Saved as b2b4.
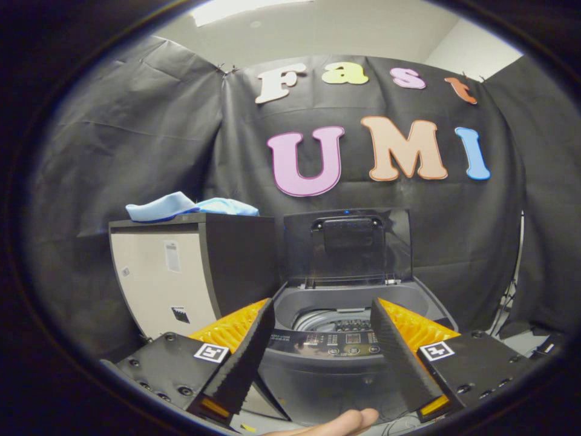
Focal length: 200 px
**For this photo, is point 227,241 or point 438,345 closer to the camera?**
Point 438,345.

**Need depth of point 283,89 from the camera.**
Around 79.2 centimeters.

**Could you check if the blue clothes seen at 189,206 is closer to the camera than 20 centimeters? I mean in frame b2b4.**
No.

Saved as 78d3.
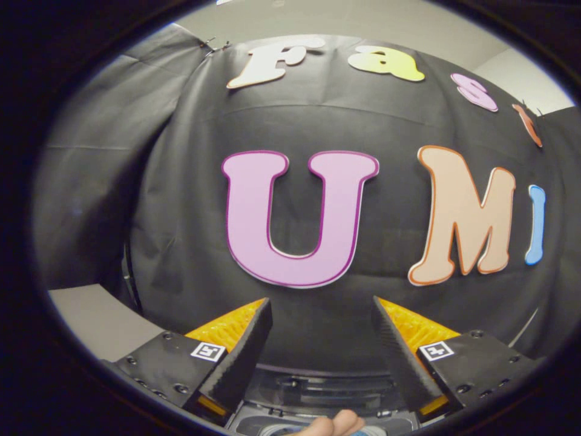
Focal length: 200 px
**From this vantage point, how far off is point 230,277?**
Around 43.2 centimeters.

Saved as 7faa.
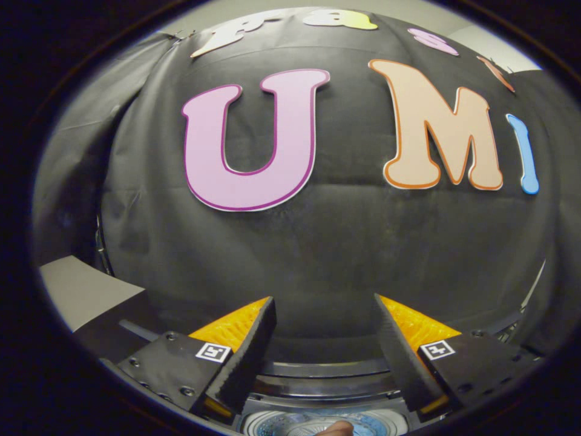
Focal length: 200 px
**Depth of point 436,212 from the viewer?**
Around 25.7 centimeters.

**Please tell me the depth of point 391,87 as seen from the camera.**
Around 23.1 centimeters.

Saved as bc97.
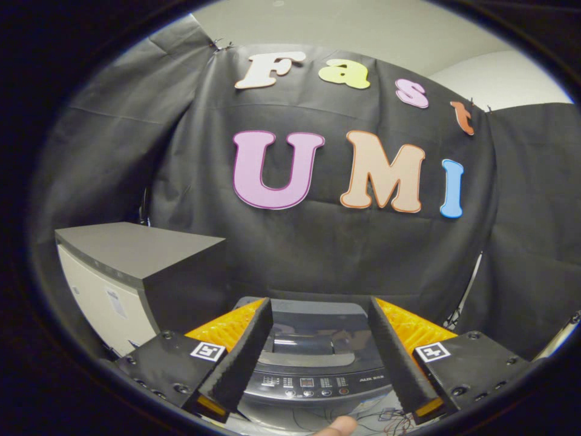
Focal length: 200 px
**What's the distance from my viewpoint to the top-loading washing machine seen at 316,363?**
Around 28.9 centimeters.

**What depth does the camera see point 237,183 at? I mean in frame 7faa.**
Around 30.6 centimeters.

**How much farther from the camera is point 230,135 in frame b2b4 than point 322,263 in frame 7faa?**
56.0 centimeters.

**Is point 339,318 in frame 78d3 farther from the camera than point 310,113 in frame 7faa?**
Yes.

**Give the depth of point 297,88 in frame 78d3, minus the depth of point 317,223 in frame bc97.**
-18.8 centimeters.

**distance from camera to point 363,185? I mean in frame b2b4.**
Around 69.7 centimeters.

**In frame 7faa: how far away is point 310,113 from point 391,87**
Around 15.3 centimeters.

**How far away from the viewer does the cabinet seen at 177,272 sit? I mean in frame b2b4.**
Around 28.6 centimeters.

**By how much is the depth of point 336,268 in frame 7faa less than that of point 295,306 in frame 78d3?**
9.8 centimeters.

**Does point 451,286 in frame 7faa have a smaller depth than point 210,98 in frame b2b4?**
Yes.

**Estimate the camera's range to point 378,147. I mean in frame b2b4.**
Around 67.1 centimeters.

